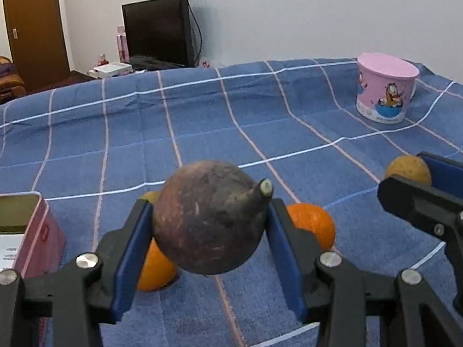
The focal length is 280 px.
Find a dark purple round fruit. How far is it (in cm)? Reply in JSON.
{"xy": [210, 209], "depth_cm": 9.7}
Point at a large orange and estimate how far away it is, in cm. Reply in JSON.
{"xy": [310, 217], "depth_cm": 17.7}
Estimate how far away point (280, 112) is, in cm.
41.1
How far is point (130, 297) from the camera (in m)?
0.075
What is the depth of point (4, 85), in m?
2.490
